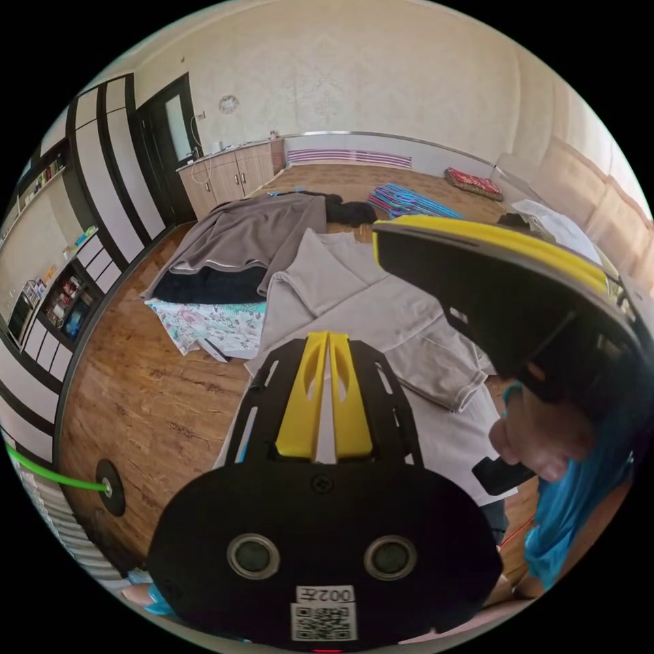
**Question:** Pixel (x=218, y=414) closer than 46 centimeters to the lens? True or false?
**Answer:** false

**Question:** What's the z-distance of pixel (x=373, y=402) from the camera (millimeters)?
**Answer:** Estimated at 76 millimeters.

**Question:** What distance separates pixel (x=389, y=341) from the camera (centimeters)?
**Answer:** Depth: 41.0 centimeters.

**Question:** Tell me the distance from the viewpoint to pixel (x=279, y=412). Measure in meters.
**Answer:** Pixel (x=279, y=412) sits about 0.071 meters away.

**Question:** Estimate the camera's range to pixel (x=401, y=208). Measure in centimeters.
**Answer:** The camera is 64.5 centimeters from pixel (x=401, y=208).

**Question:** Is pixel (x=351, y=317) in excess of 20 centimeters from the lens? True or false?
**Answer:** true

